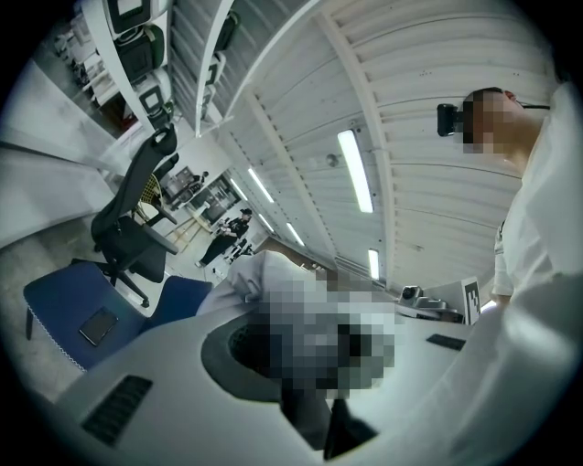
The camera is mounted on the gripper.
- From where the camera sits, does the surface at (320, 125) lie nearer than the surface at (366, 258)? Yes or no?
= yes
- The surface at (273, 148) is how far from the camera? Report lengths in m. Leave out the unit.
= 2.70
- Check whether the distance from the camera to the surface at (387, 263) exceeds 7 m. Yes or no?
= no
- Checking: how far is the surface at (179, 177) from my camera right now? Report lengths in m. Leave out the unit.
= 3.70
- Please tell me the depth of the surface at (399, 177) as seen from the camera. Report lengths in m. Leave out the unit.
= 1.49
- From where this photo was taken, how far away is the surface at (187, 265)? Report lengths in m. Leave out the unit.
= 2.00
- Find the distance between the surface at (179, 177) and the surface at (366, 258). Report lengths in m. Leave out the unit.
= 6.30
- Next, the distance between the surface at (387, 263) and the surface at (320, 125). Report lengths in m. Leave out the unit.
= 3.01
